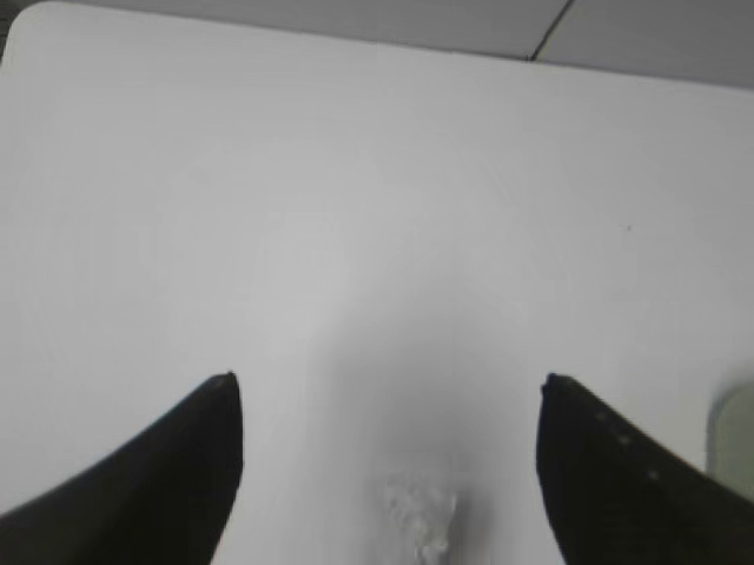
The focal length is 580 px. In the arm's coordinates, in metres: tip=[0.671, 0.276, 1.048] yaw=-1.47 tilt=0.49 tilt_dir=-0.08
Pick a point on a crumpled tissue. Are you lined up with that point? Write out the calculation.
Crumpled tissue: pixel (421, 518)
Going straight down, the gripper lands at: (344, 361)
Offset right in the image ≈ 0.047 m
Offset up in the image ≈ -0.092 m
Image right, in the arm's axes = (cos(yaw), sin(yaw)) = (cos(-1.47), sin(-1.47)) = (0.101, -0.995)
Image up, in the arm's axes = (-sin(yaw), cos(yaw)) = (0.995, 0.101)
Move = offset right × image right + offset up × image up = 0.047 × (0.101, -0.995) + (-0.092) × (0.995, 0.101) = (-0.087, -0.056) m
New position = tip + move = (0.671, 0.276) + (-0.087, -0.056) = (0.584, 0.220) m
Length of the move = √((-0.087)² + (-0.056)²) = 0.103 m
Lined up (within 0.02 m)? 0.103 ≥ 0.02, so no
